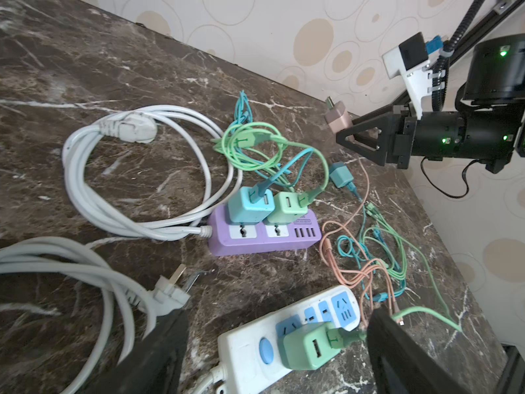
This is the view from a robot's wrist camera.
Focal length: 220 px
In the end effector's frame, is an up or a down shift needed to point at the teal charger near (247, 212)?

In the tool frame, the vertical direction toward the teal charger near (247, 212) is down.

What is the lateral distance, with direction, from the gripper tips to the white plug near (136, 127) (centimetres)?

Roughly 15.3 centimetres to the left for the white plug near (136, 127).

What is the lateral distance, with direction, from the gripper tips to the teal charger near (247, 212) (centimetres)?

Roughly 2.7 centimetres to the left for the teal charger near (247, 212).

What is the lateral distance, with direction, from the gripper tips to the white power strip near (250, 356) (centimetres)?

Roughly 2.3 centimetres to the left for the white power strip near (250, 356).

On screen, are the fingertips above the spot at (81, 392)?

Yes.

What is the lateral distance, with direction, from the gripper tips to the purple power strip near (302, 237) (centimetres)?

Roughly 3.9 centimetres to the right for the purple power strip near (302, 237).

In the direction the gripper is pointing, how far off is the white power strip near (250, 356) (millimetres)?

59 millimetres along the approach axis.

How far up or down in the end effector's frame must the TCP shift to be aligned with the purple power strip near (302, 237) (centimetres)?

For the arm to point straight at the purple power strip near (302, 237), its up/down shift in the tool frame is 9.5 centimetres down.

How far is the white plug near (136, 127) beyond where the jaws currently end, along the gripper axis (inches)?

Estimated 7.6 inches.

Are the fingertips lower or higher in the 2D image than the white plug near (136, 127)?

In the 2D image, the fingertips appear lower than the white plug near (136, 127).

